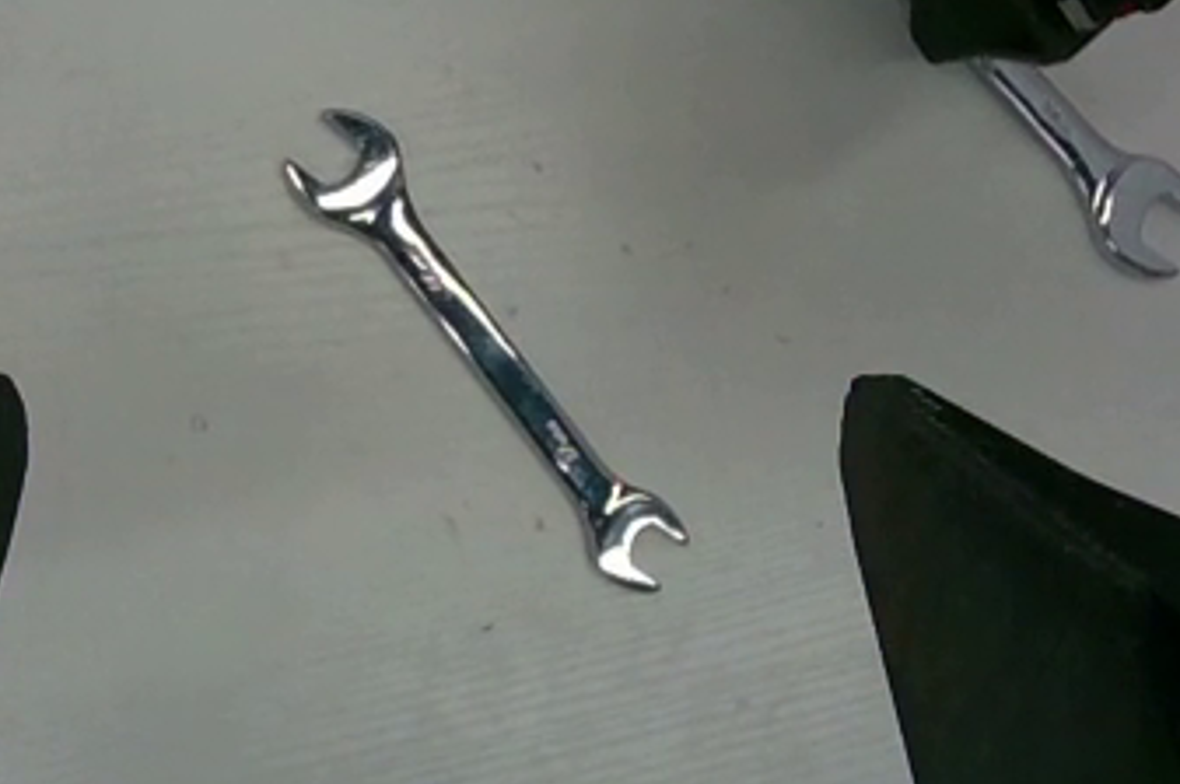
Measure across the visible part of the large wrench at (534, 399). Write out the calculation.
True size ≈ 12.0 cm
Opposite edges: (351, 175), (643, 533)
Size in the image = sqrt((643 - 351)^2 + (533 - 175)^2) = 462 px
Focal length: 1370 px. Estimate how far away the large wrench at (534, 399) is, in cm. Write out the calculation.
Depth = focal length * true size / size in the image = 1370 * 12.0 / 462 = 35.6 cm
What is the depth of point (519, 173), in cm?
36.6
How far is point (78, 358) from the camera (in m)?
0.336
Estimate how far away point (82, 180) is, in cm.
34.3
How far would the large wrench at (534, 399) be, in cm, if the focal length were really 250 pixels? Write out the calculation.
Depth = focal length * true size / size in the image = 250 * 12.0 / 462 = 6.5 cm
